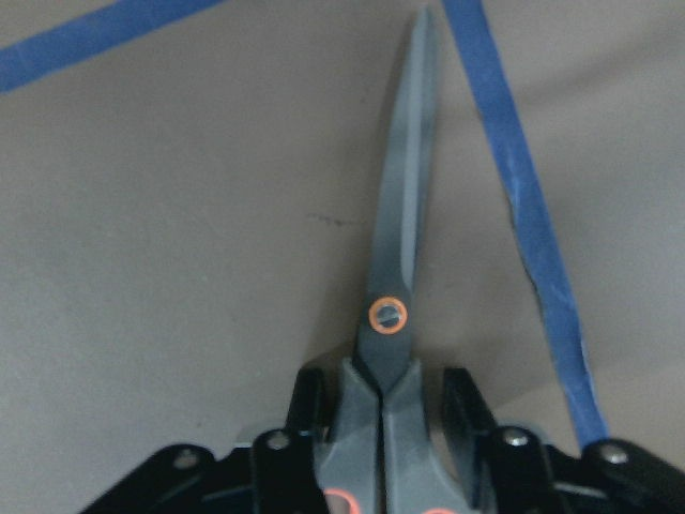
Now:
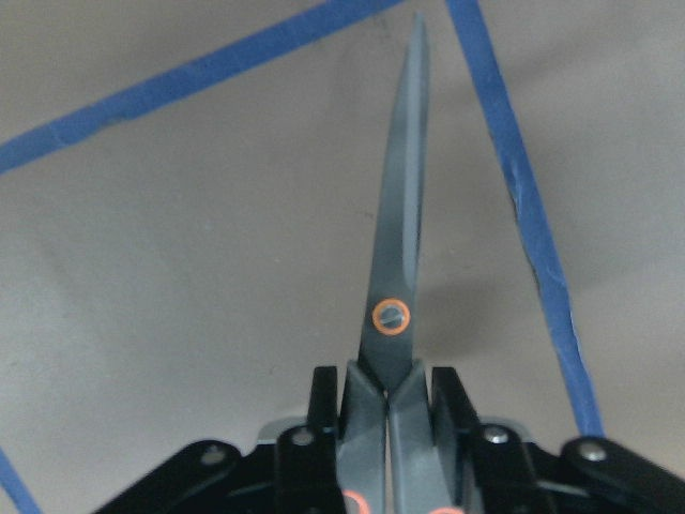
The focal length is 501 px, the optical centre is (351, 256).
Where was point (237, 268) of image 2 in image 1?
[153, 290]
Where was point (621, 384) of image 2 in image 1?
[642, 429]
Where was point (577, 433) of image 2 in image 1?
hidden
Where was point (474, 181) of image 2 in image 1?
[460, 175]
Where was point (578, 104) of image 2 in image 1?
[589, 76]
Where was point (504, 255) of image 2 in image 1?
[498, 269]
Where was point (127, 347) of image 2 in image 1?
[10, 396]
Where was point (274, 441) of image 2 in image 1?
on the gripper
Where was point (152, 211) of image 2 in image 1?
[37, 216]
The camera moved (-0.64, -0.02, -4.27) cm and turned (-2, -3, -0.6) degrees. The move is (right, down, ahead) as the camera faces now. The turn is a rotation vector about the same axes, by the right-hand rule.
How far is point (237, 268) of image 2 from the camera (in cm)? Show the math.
Match in image 1: (153, 290)
Lens distortion: small
With the camera's turn undone = (153, 290) rotated by (2, 3, 0.6) degrees = (183, 270)
Disparity in x = 183 - 237 = -54 px
Pixels from centre = 183 - 351 = -168 px
Depth = (focal length × move right - pixels from centre × move ahead) / disparity = (501 × (-0.64) - (-168) × (-4.27)) / (-54) = (-320.64 - 717.36) / (-54) = -1038 / (-54) = 19.2 cm
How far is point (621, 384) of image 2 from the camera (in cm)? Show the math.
Match in image 1: (642, 429)
Lens distortion: small
With the camera's turn undone = (642, 429) rotated by (2, 3, 0.6) degrees = (673, 418)
Disparity in x = 673 - 621 = 52 px
Pixels from centre = 673 - 351 = 322 px
Depth = (focal length × move right - pixels from centre × move ahead) / disparity = (501 × (-0.64) - 322 × (-4.27)) / 52 = (-320.64 - (-1374.94)) / 52 = 1054.3 / 52 = 20.3 cm
